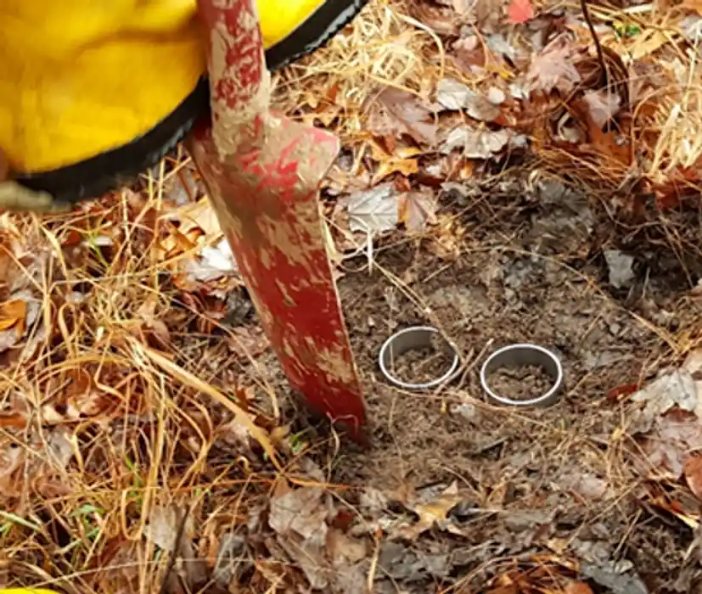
Out of the dry fallen leaf at x=476, y=142 and the red shovel blade at x=289, y=258, closest to the camera is the red shovel blade.
A gripper closing on the metal ring at x=410, y=344 needs an opening of about 8 centimeters.
Along the camera's viewing axis, the curled dead leaf at x=401, y=116 is 176 centimeters out.
